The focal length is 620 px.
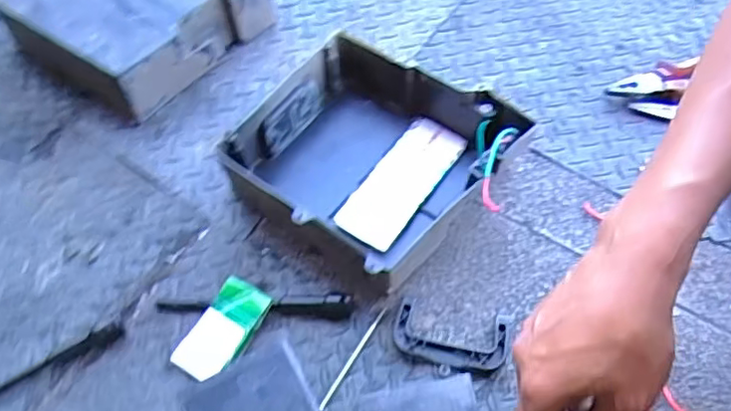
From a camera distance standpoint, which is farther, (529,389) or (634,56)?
(634,56)

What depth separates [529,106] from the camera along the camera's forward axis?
29.27 inches

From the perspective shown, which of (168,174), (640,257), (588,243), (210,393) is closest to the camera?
(640,257)

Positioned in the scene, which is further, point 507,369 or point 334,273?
point 334,273

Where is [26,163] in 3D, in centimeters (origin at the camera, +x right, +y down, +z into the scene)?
(-40.0, -4.9, 73.9)

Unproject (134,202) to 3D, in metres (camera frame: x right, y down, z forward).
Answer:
(-0.260, -0.003, 0.703)

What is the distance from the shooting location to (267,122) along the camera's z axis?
2.248ft

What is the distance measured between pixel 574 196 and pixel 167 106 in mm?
496

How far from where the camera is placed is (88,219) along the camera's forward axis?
2.286ft

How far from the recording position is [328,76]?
745 mm

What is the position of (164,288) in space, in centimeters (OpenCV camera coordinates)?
(-21.0, 8.7, 64.8)

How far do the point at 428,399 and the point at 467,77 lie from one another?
1.430ft

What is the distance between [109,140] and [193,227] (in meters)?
0.172

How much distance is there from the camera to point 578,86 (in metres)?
0.746

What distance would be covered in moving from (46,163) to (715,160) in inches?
27.65

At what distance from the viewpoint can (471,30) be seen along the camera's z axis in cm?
80.8

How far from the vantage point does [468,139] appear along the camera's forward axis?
714 mm

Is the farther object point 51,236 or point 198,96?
point 198,96

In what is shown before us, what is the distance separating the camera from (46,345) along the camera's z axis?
0.618 metres

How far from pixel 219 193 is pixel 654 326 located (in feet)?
1.670

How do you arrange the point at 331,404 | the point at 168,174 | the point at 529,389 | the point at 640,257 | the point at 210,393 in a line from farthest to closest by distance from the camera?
the point at 168,174 → the point at 331,404 → the point at 210,393 → the point at 529,389 → the point at 640,257

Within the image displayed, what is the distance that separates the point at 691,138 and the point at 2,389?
0.627m

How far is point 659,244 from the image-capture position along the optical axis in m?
0.318
